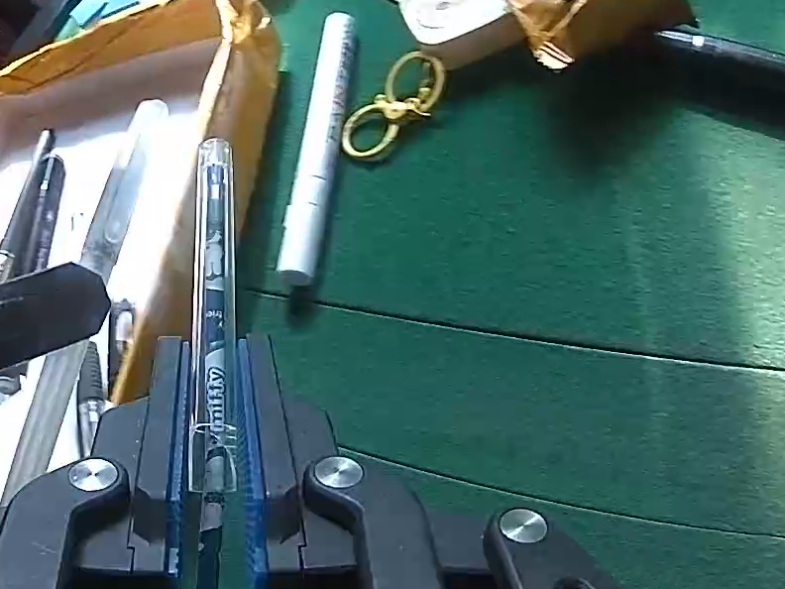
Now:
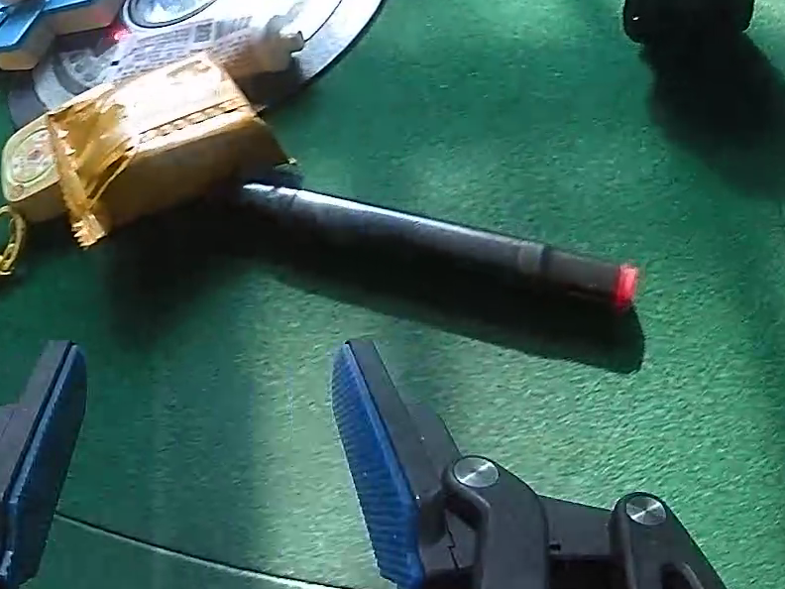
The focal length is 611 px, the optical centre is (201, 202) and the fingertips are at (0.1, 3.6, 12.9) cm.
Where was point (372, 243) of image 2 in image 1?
out of view
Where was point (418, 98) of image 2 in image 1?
out of view
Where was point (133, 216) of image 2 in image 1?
[586, 49]
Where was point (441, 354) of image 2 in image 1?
out of view
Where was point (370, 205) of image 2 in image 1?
[776, 54]
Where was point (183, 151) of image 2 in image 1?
out of view
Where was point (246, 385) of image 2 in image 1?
[703, 200]
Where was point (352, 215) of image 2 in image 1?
[769, 60]
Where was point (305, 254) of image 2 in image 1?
[721, 93]
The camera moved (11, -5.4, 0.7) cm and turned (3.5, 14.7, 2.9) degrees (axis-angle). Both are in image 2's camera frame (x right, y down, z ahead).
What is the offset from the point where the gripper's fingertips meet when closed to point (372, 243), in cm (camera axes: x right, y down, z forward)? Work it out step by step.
Match in image 1: out of view, so can't triangulate
Depth by eye ≈ 18.2 cm
Right of the camera = (x − centre x) × depth ÷ focal length = (372 − 201) × 18.2 ÷ 611 = 5.1 cm
Down from the camera = (y − centre y) × depth ÷ focal length = (243 − 202) × 18.2 ÷ 611 = 1.2 cm
From the fingertips = (right, down, depth) − fingertips = (5.1, 1.2, 18.2) − (0.1, 3.6, 12.9) = (5.0, -2.4, 5.3) cm
Would the fingertips close on that exact spot? no
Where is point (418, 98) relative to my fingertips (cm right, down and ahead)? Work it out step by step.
Match in image 1: out of view, so can't triangulate
Depth by eye ≈ 21.8 cm
Right of the camera ≈ 8.2 cm
Down from the camera ≈ -3.9 cm
From the fingertips = (right, down, depth) − fingertips = (8.2, -3.9, 21.8) − (0.1, 3.6, 12.9) = (8.1, -7.5, 8.9) cm
Would the fingertips close on that exact spot? no
